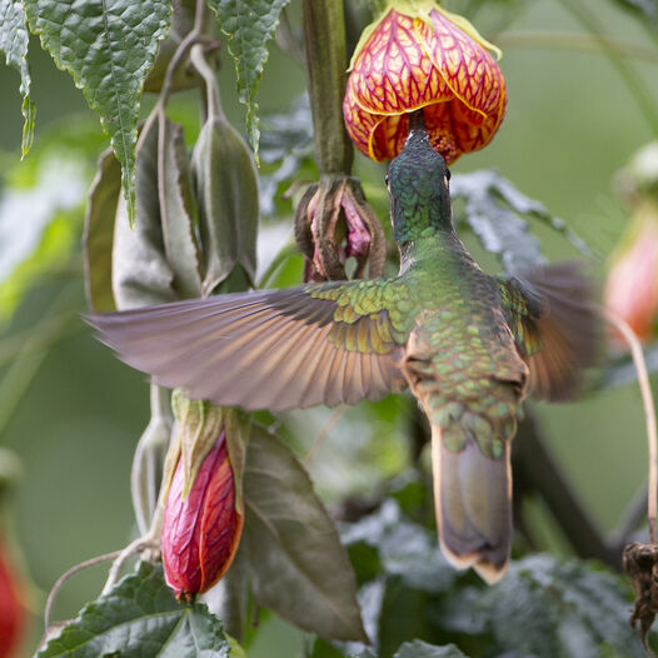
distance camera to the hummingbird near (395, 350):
45.0 cm
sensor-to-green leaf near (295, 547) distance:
45.9 cm
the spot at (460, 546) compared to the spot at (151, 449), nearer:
The spot at (460, 546)
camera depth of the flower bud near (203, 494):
43.7 cm
